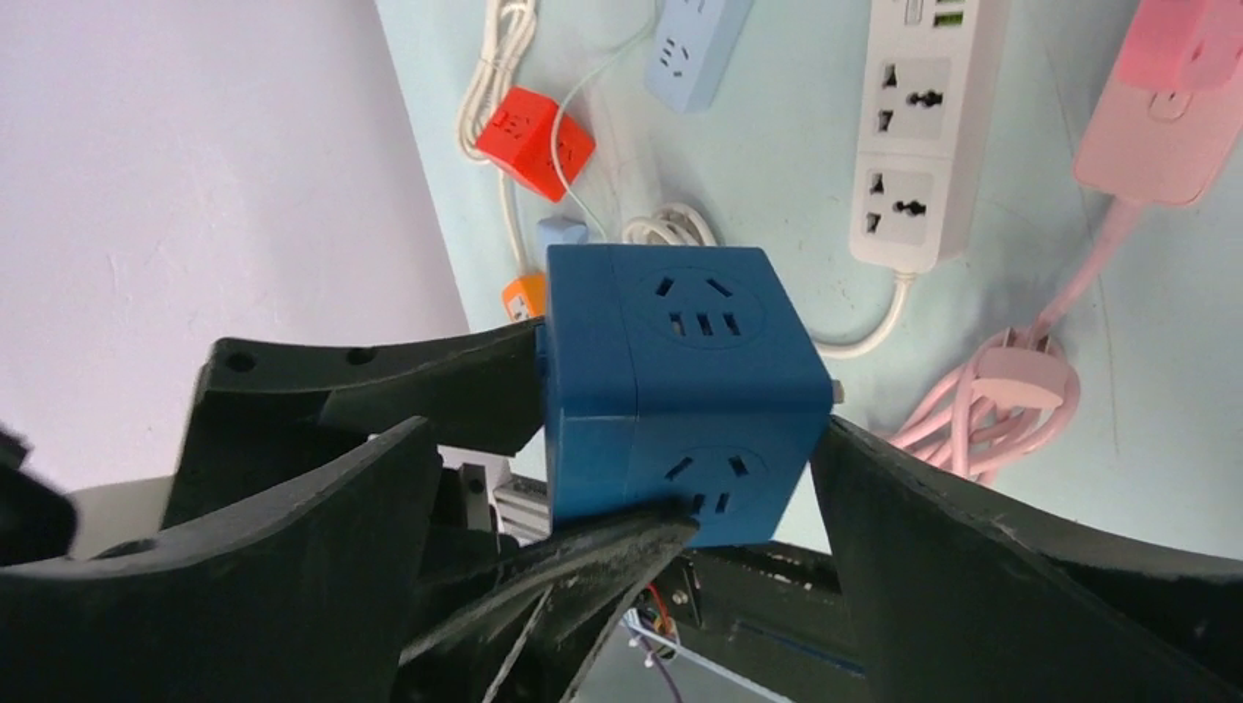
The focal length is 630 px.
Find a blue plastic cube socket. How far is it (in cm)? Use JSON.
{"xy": [688, 387], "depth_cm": 12.9}
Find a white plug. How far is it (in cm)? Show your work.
Location: (934, 37)
Edges: (860, 126), (985, 140)
Apparent size = √((985 − 860)² + (140 − 126)²) = 126 px
Physical size ≈ 5.6 cm
Distance = focal length × physical size ÷ apparent size = 630 × 5.6 ÷ 126 = 28.0 cm
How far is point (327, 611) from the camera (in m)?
0.092
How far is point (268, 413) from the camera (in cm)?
18.4
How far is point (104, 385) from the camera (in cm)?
65.0
